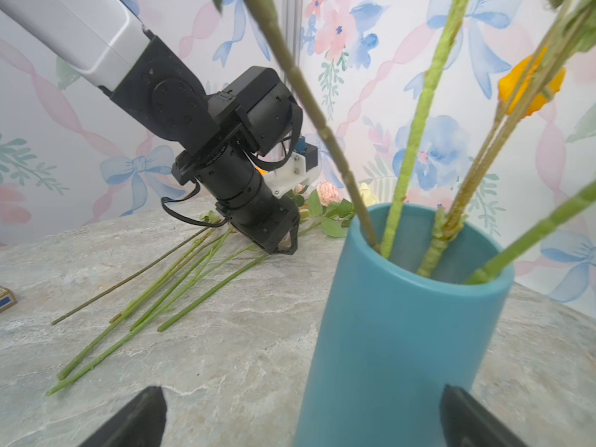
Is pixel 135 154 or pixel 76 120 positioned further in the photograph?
pixel 135 154

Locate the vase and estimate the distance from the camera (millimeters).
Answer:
[396, 336], 117 millimeters

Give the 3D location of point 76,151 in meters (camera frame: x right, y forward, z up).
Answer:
(-0.399, 0.542, 0.121)

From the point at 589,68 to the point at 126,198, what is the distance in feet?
2.63

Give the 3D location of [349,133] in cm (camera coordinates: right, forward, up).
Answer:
(12.1, 70.7, 19.9)

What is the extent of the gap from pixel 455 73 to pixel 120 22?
51.0 cm

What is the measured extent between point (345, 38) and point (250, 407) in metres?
0.68

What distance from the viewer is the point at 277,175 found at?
0.39 metres

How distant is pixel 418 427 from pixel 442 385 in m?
0.03

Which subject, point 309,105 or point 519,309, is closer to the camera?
point 309,105

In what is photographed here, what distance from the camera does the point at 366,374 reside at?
5.14 inches

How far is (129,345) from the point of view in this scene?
330 millimetres

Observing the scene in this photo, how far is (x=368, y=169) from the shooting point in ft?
2.25

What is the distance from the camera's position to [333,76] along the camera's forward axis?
2.311ft

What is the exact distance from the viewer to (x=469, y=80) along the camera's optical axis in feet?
1.64

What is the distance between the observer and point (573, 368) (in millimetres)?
341

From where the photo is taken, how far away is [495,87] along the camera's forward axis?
0.48 meters

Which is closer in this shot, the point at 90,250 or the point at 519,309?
the point at 519,309
